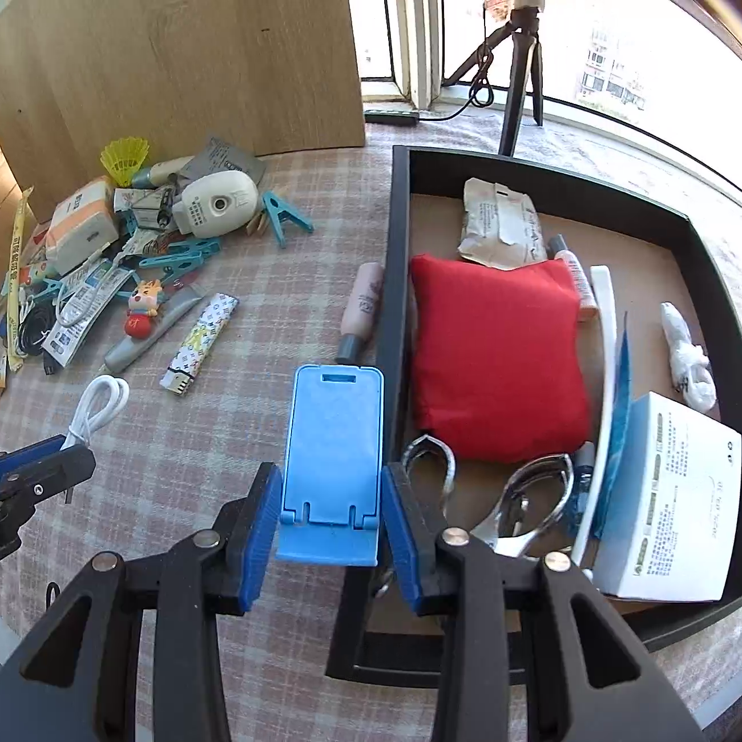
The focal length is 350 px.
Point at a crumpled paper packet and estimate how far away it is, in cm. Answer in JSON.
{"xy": [501, 228], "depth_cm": 20.6}
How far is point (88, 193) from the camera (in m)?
0.27
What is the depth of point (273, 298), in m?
0.24
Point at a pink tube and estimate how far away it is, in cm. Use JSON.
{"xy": [361, 308], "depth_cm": 20.2}
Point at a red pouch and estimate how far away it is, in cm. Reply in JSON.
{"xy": [495, 354], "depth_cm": 15.6}
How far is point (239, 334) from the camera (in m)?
0.23
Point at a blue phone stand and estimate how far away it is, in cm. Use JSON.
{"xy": [335, 451], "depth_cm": 11.6}
